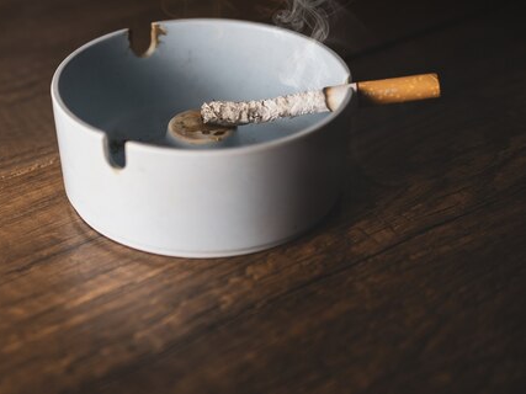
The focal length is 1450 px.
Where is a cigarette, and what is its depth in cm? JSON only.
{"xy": [322, 100], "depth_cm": 48.7}
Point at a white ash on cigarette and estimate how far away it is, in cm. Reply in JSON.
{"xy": [264, 108], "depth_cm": 50.1}
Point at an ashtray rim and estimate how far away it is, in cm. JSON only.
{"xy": [203, 150], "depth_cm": 45.3}
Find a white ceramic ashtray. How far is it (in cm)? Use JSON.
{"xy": [195, 175], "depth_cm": 45.2}
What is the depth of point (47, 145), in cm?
55.6
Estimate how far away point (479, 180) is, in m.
0.51
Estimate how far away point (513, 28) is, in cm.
62.5
